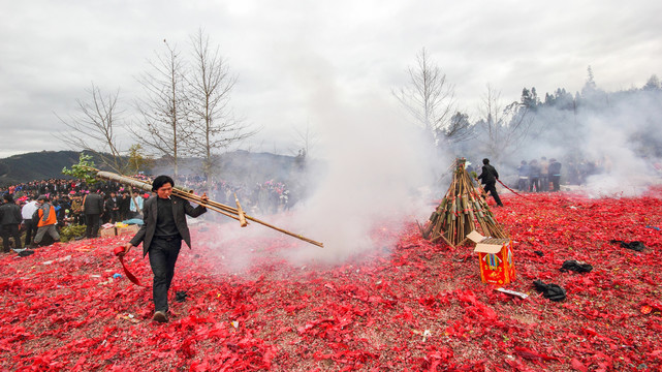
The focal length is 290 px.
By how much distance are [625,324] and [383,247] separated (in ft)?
12.2

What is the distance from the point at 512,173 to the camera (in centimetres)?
2245

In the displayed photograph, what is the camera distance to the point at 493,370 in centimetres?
271

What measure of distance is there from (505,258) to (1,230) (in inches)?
517

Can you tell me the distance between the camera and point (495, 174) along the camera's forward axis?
10039 mm

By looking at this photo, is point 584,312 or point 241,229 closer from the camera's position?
point 584,312

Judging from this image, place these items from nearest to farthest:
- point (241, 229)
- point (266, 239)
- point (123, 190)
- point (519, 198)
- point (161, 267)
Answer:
1. point (161, 267)
2. point (266, 239)
3. point (241, 229)
4. point (519, 198)
5. point (123, 190)

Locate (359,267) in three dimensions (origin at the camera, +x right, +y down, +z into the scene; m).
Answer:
(0.53, 1.49, 5.41)

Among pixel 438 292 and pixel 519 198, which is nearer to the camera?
pixel 438 292

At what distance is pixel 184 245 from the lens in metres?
8.41

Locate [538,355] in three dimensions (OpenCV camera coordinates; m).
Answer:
(1.99, 1.63, 2.82)

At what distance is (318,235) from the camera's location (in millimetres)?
6699

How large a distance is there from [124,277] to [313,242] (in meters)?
4.05

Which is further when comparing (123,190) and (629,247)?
(123,190)

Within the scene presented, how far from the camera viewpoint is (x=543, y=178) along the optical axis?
1623 cm

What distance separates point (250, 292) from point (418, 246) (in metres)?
3.46

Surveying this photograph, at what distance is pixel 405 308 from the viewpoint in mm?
3863

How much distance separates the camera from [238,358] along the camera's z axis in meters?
3.11

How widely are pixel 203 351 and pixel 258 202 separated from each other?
38.6 feet

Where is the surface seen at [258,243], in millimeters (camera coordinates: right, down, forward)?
(-1973, 1564, 8039)

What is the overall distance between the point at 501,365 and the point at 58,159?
151ft

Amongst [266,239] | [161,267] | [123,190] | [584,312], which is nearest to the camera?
[584,312]

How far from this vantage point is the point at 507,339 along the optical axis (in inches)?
122
